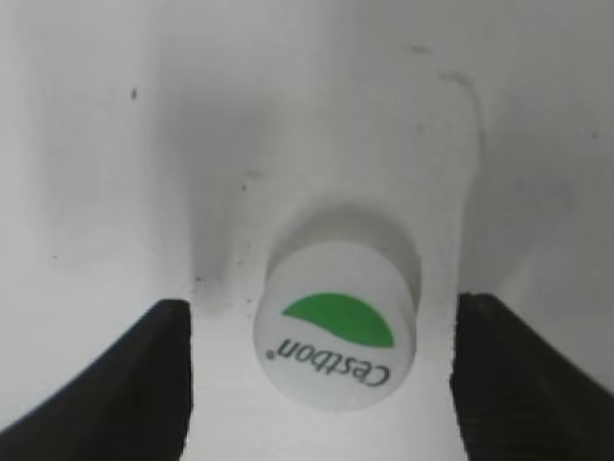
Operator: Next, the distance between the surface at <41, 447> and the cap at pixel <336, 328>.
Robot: approx 5.6cm
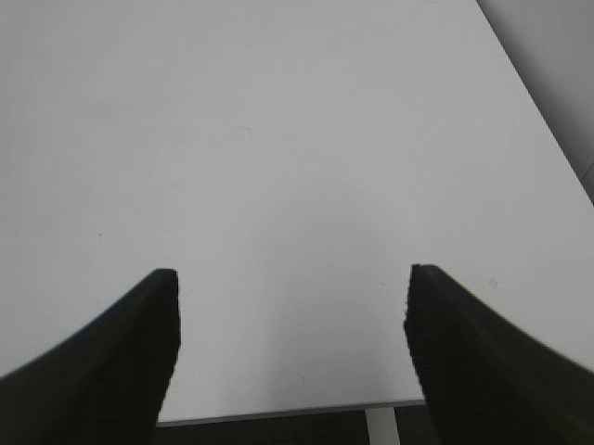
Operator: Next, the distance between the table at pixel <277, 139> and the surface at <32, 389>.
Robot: approx 41.6cm
